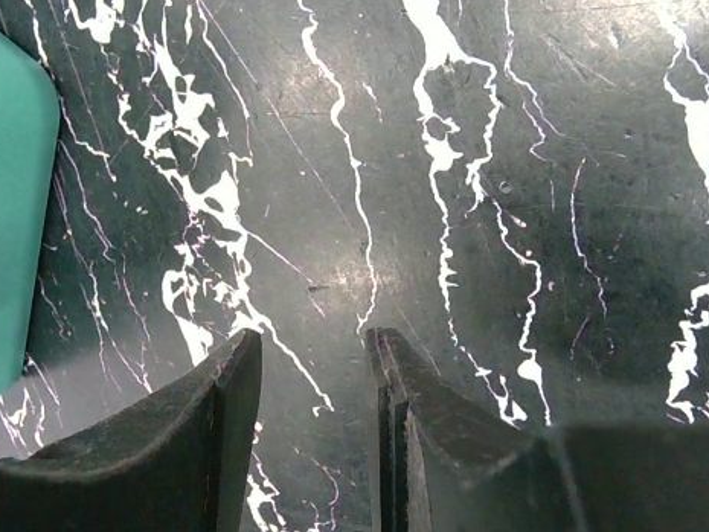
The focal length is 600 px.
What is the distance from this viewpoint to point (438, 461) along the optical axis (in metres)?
0.065

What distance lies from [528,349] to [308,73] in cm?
10.7

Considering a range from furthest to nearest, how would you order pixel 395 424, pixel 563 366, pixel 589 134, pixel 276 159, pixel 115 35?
pixel 115 35 > pixel 276 159 > pixel 563 366 > pixel 589 134 > pixel 395 424

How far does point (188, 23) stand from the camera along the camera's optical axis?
204mm

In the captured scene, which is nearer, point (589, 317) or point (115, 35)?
point (589, 317)

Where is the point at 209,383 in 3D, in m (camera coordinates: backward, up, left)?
(-0.101, -0.020, 0.025)

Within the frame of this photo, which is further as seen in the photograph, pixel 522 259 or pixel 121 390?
pixel 121 390

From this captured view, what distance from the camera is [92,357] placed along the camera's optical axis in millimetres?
300

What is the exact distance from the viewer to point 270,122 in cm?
19.9

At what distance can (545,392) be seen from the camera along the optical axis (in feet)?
0.584

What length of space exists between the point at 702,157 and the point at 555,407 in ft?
0.262

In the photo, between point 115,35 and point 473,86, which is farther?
point 115,35

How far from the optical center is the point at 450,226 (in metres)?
0.177

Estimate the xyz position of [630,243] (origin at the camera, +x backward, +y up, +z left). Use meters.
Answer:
(-0.153, 0.006, -0.070)

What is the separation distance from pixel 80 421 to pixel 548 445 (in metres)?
0.340

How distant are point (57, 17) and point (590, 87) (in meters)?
0.206

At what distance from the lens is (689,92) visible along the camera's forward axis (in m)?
0.137

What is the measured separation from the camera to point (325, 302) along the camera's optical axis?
210 mm

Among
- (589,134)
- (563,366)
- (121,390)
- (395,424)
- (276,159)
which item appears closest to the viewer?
(395,424)

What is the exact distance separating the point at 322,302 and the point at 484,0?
109 millimetres

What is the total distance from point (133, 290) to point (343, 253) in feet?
0.381

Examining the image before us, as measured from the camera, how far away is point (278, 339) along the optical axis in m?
0.228

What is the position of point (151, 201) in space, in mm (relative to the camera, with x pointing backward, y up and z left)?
(-241, 26, 82)
